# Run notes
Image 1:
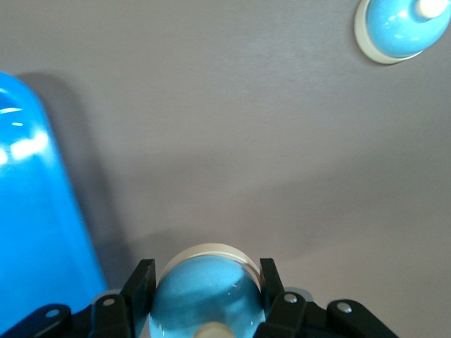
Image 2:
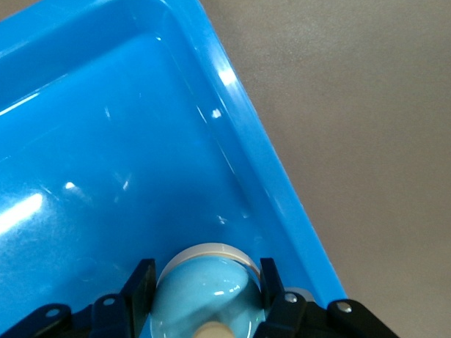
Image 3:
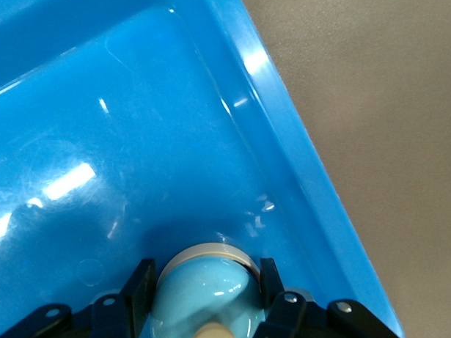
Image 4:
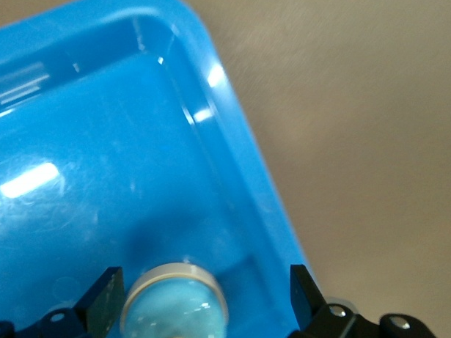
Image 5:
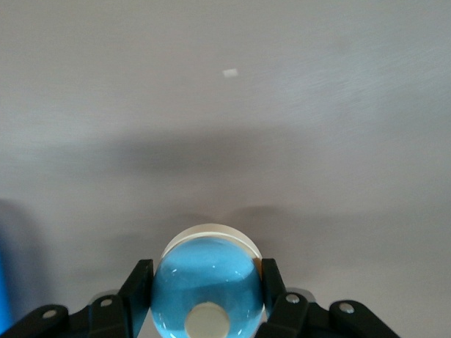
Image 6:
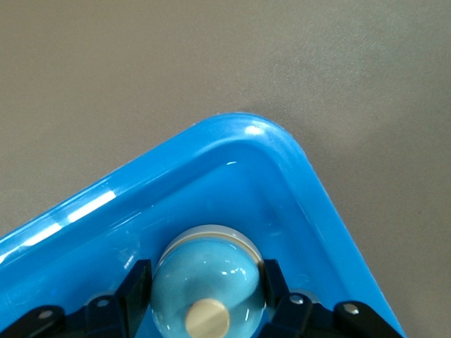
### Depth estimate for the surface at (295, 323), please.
95 millimeters

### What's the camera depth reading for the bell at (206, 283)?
126 millimeters

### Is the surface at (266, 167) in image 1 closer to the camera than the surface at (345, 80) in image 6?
no

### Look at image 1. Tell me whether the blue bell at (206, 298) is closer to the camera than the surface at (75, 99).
yes

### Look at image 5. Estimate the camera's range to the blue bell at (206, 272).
129 millimeters

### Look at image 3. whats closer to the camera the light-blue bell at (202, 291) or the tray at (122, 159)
the light-blue bell

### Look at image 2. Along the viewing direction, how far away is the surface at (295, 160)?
181 millimeters

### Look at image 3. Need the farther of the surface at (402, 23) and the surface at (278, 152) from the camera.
the surface at (402, 23)

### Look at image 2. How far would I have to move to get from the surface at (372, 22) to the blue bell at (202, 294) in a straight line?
184 millimeters

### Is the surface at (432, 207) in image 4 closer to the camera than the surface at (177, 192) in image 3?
no

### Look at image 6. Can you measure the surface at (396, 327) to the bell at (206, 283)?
93 millimeters

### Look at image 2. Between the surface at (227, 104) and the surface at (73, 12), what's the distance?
85 millimeters

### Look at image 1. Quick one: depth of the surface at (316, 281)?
271 millimeters

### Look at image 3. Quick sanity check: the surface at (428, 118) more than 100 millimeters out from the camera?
yes

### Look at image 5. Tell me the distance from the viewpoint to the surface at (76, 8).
190 millimeters

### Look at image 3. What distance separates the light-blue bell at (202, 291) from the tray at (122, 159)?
79 millimeters

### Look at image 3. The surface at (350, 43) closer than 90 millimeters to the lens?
no

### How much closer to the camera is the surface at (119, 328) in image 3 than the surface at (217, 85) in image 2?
50 millimeters

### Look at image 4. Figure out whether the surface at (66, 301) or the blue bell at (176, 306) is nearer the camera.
the blue bell at (176, 306)

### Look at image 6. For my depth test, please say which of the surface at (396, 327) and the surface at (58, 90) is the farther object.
the surface at (58, 90)

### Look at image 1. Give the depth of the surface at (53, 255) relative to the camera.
247 millimeters

